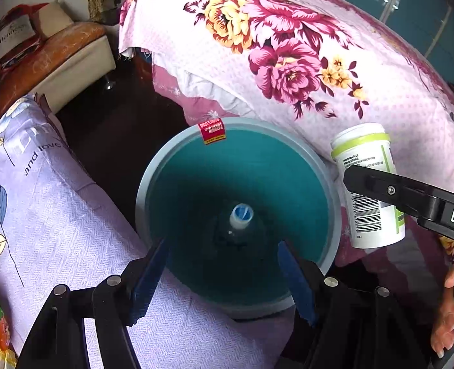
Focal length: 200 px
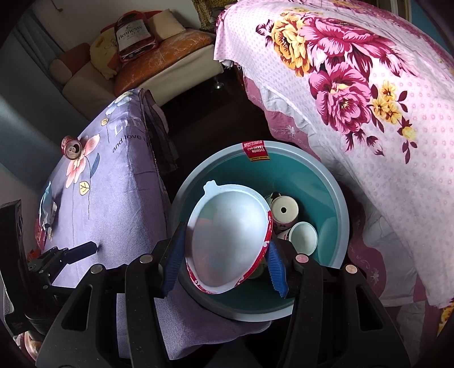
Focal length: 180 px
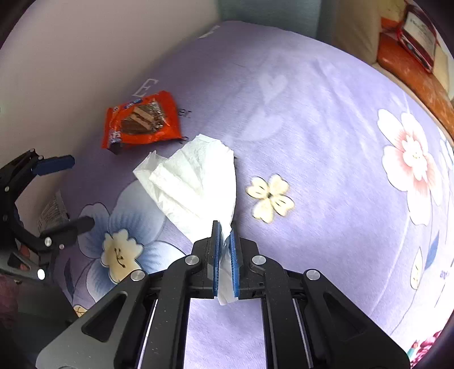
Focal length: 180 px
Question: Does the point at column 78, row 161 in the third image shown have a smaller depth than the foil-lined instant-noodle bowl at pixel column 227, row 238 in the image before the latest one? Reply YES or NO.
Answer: NO

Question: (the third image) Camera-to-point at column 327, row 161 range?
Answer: about 14.6 centimetres

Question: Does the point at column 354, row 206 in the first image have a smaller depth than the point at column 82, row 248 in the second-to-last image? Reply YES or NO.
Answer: YES

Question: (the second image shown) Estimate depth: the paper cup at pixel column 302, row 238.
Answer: about 25.6 centimetres

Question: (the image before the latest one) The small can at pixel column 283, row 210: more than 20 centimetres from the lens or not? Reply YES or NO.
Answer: YES

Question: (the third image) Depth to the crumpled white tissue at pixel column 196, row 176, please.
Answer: about 14.7 centimetres

